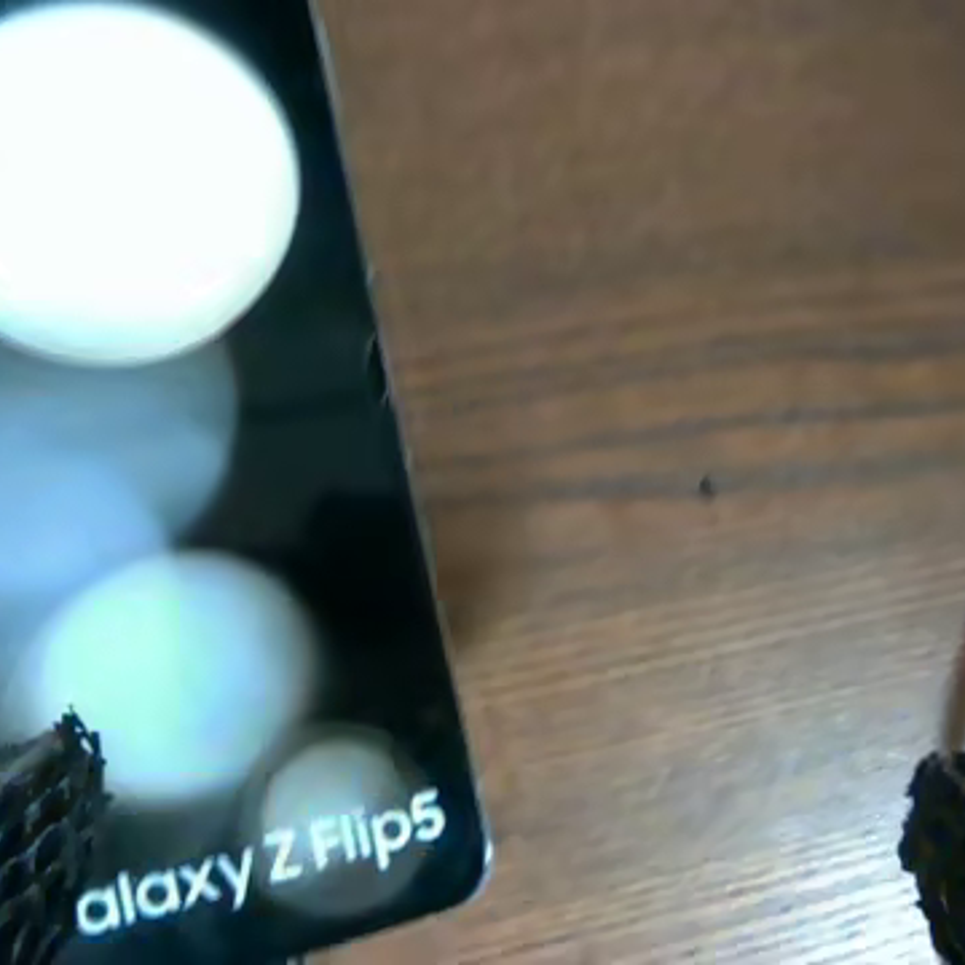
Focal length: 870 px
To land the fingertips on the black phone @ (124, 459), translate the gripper 5.8 centimetres to the left, 2.0 centimetres up and 4.5 centimetres forward.
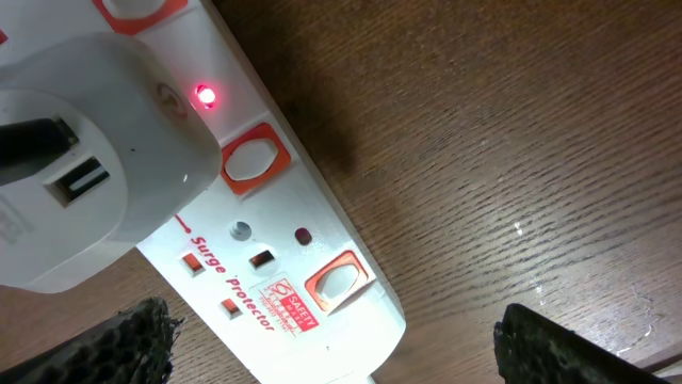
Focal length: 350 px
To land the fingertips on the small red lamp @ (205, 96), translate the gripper 4.0 centimetres to the left, 5.4 centimetres up and 3.4 centimetres forward.
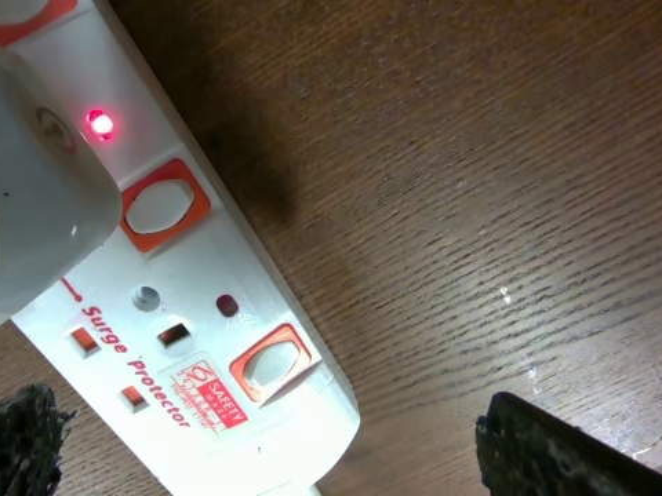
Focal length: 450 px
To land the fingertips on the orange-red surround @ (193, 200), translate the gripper 2.0 centimetres to the left, 3.5 centimetres up and 3.6 centimetres forward.
